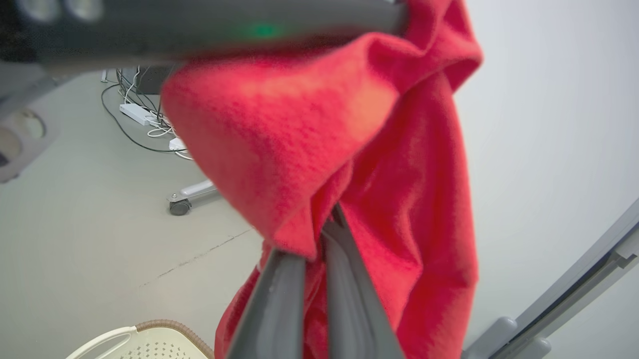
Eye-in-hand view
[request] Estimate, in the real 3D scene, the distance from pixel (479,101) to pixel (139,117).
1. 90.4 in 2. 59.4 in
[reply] 2.
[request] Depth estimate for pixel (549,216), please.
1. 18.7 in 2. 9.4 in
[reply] 1.
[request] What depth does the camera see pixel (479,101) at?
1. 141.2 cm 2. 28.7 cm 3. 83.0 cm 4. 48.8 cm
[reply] 4.
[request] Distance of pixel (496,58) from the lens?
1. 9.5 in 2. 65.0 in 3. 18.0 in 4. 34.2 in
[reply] 3.
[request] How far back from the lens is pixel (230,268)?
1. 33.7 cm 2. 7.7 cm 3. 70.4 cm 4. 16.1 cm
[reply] 3.
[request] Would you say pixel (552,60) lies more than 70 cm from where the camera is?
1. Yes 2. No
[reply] 2.
